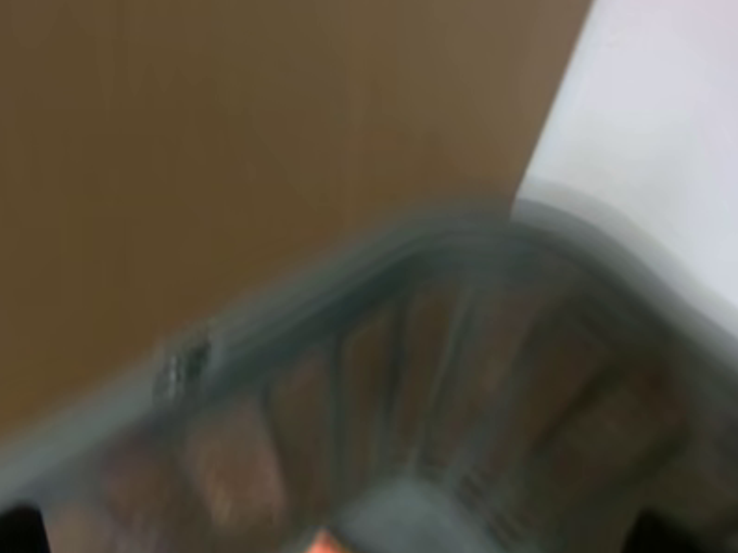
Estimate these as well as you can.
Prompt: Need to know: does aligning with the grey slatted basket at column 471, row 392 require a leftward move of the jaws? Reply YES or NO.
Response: NO

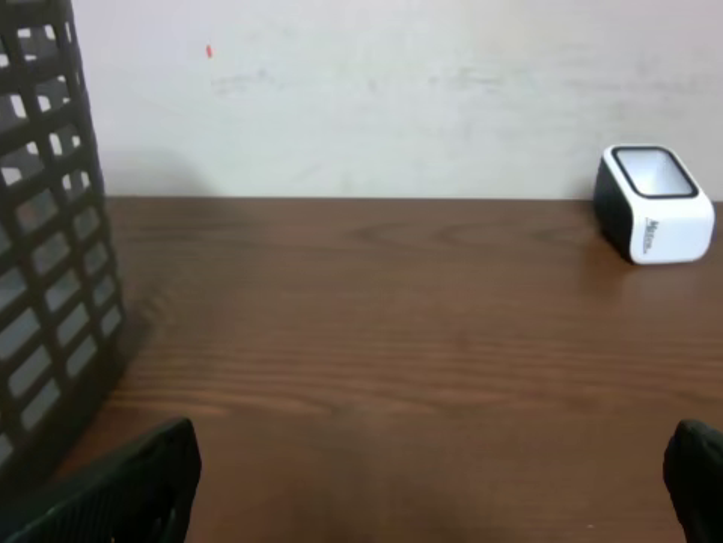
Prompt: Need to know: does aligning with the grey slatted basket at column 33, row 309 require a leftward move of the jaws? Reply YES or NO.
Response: YES

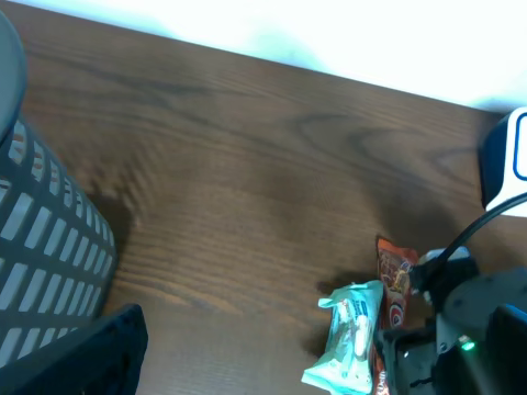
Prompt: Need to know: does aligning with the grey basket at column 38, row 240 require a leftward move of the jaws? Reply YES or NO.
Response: YES

